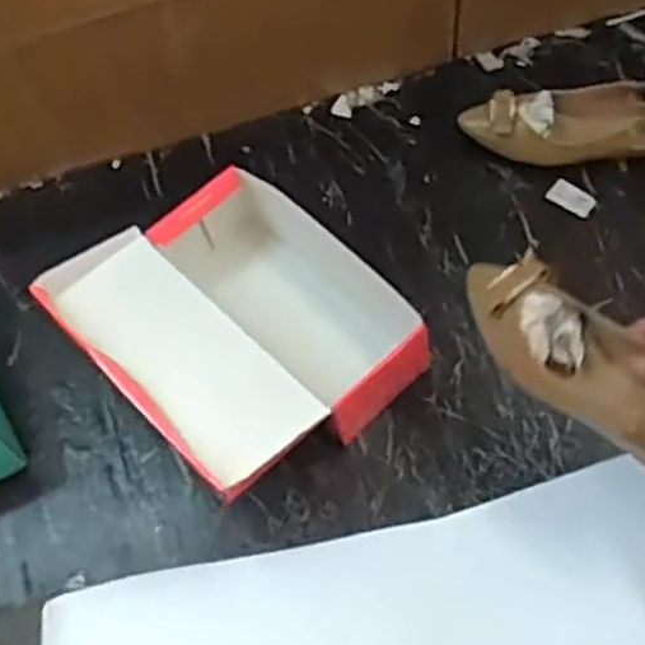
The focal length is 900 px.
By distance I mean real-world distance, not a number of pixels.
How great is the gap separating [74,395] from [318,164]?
396mm

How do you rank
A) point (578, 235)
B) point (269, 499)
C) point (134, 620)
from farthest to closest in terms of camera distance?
point (578, 235) → point (269, 499) → point (134, 620)

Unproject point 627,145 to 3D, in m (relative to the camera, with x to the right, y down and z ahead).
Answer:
(0.354, -0.205, 1.029)

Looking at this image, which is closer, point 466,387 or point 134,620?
point 134,620

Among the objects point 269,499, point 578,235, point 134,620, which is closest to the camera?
point 134,620

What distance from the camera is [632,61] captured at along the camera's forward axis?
1140 mm

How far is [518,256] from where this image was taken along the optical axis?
3.334 feet

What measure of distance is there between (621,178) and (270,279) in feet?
1.393

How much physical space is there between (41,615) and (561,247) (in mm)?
649

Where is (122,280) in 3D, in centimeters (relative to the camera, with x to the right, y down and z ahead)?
(-19.3, -4.1, 89.4)

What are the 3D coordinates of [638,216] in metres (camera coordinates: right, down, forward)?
(0.362, -0.121, 1.015)

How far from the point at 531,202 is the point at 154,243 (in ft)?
1.387

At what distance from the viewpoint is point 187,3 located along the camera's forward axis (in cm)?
102.1

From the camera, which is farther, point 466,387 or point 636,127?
point 636,127

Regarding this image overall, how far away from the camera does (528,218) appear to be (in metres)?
1.010

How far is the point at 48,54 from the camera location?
3.360 ft

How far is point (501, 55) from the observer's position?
114.3 centimetres

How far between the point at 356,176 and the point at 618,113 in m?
0.321

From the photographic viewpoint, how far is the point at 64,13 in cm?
96.7

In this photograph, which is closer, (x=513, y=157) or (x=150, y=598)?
(x=150, y=598)

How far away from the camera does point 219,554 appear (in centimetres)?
86.1

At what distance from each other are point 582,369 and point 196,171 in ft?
1.759

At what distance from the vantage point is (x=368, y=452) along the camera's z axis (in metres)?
0.905
